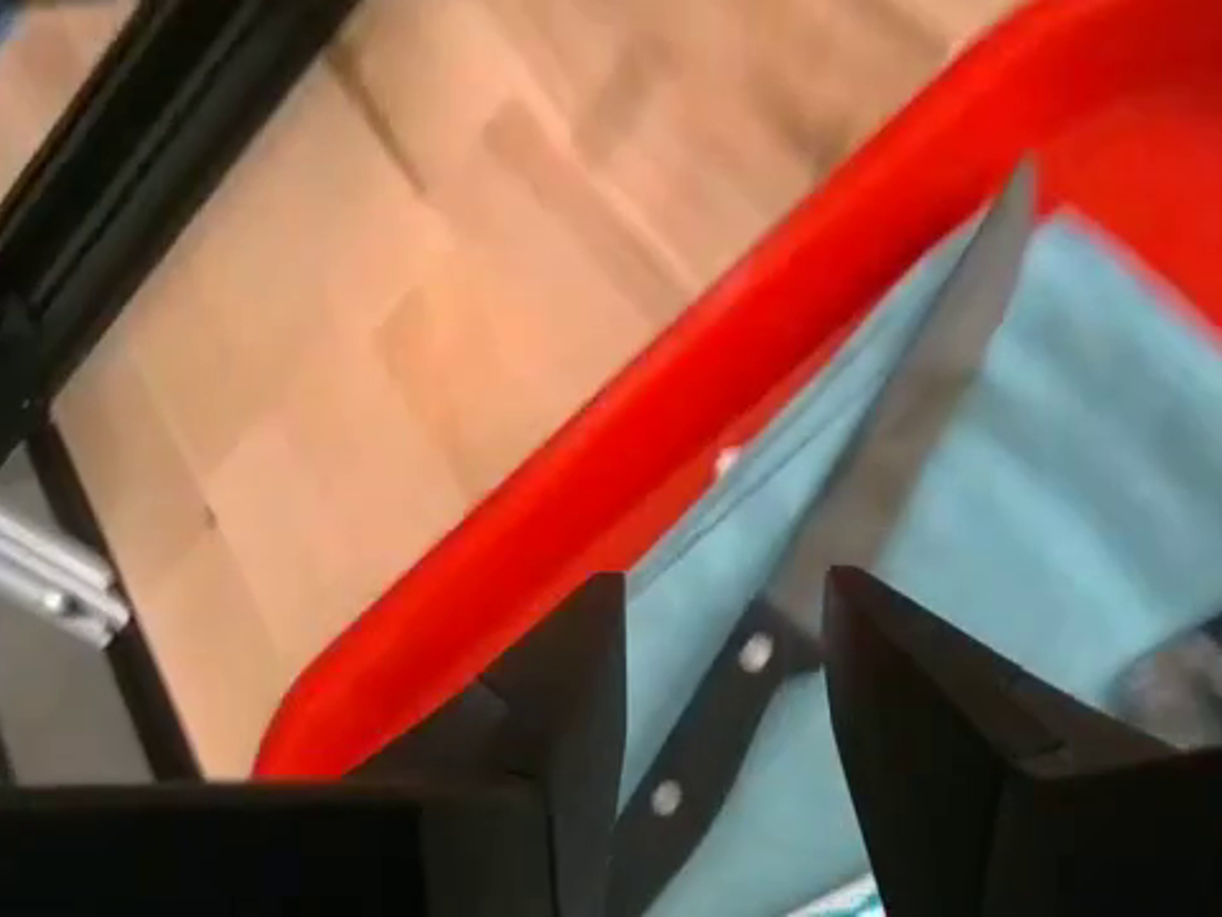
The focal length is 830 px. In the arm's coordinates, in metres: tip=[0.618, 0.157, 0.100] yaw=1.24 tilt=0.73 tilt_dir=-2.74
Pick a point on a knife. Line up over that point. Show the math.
Knife: pixel (770, 648)
Going straight down, the gripper lands at: (890, 603)
Gap right in the image ~ -0.026 m
Gap up in the image ~ -0.010 m
Image right, in the arm's axes = (cos(yaw), sin(yaw)) = (cos(1.24), sin(1.24)) = (0.325, 0.946)
Image up, in the arm's axes = (-sin(yaw), cos(yaw)) = (-0.946, 0.325)
Move = gap right * image right + gap up * image up = -0.026 * (0.325, 0.946) + (-0.010) * (-0.946, 0.325) = (0.001, -0.028) m
Goal = tip + move = (0.618, 0.157) + (0.001, -0.028) = (0.619, 0.129) m
Length of the move = sqrt(0.001**2 + (-0.028)**2) = 0.028 m
Already lined up (within 0.02 m)? 0.028 >= 0.02, so no
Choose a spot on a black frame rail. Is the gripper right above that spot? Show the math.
Black frame rail: pixel (204, 62)
Going straight down, the gripper lands at: (890, 603)
Gap right in the image ~ -0.231 m
Gap up in the image ~ 0.192 m
Image right, in the arm's axes = (cos(yaw), sin(yaw)) = (cos(1.24), sin(1.24)) = (0.325, 0.946)
Image up, in the arm's axes = (-sin(yaw), cos(yaw)) = (-0.946, 0.325)
Move = gap right * image right + gap up * image up = -0.231 * (0.325, 0.946) + 0.192 * (-0.946, 0.325) = (-0.257, -0.156) m
Goal = tip + move = (0.618, 0.157) + (-0.257, -0.156) = (0.361, 0.001) m
Length of the move = sqrt((-0.257)**2 + (-0.156)**2) = 0.301 m
Lined up (within 0.02 m)? 0.301 >= 0.02, so no
